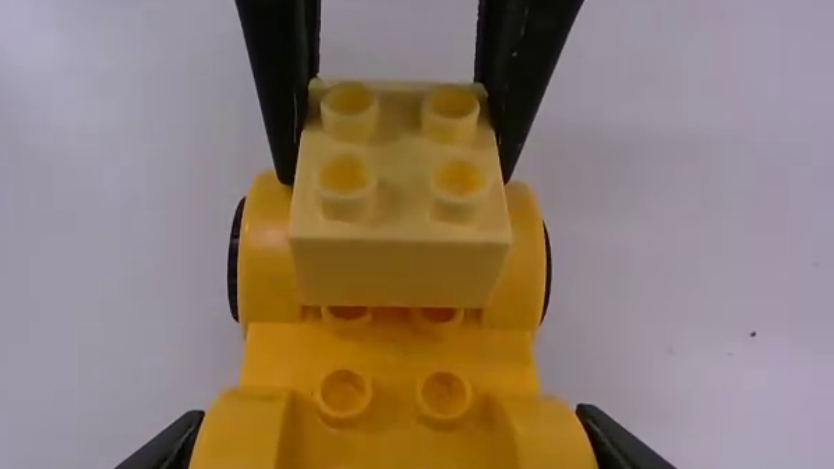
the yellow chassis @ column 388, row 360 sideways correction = Left: 0.1 cm.
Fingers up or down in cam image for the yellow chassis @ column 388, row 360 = Up.
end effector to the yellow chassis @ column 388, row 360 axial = 0.6 cm.
